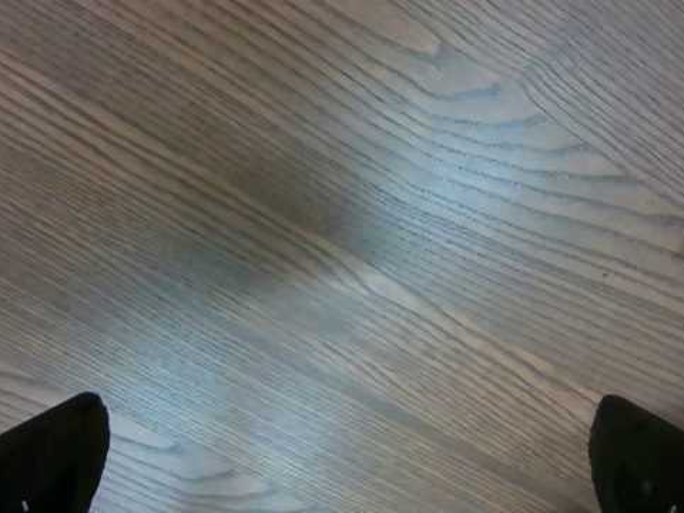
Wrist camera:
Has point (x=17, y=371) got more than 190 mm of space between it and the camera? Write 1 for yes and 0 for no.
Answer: 1
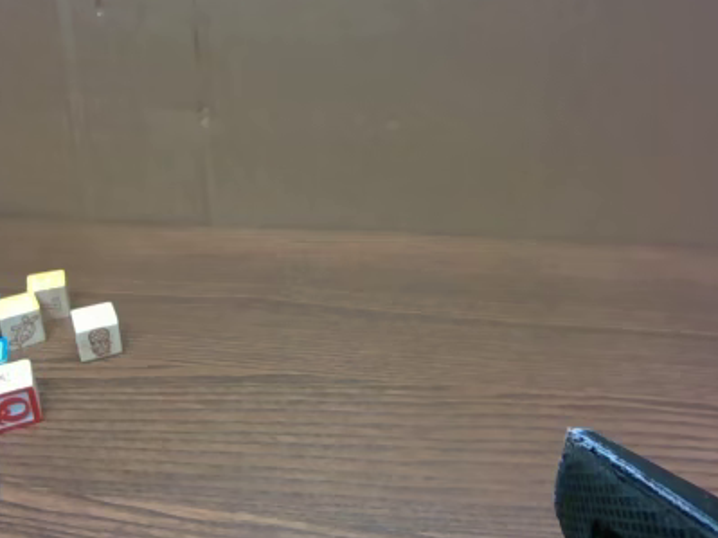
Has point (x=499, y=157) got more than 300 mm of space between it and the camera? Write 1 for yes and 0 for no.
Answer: 1
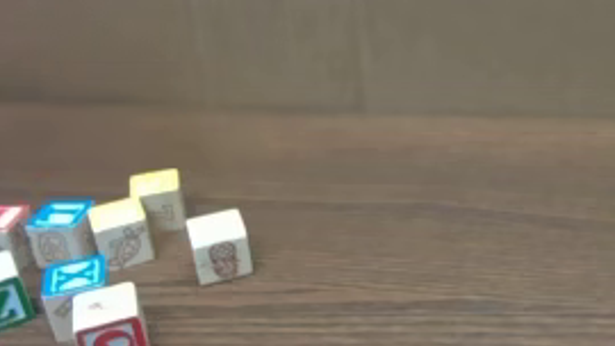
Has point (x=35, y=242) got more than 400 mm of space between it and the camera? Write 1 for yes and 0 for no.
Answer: 1
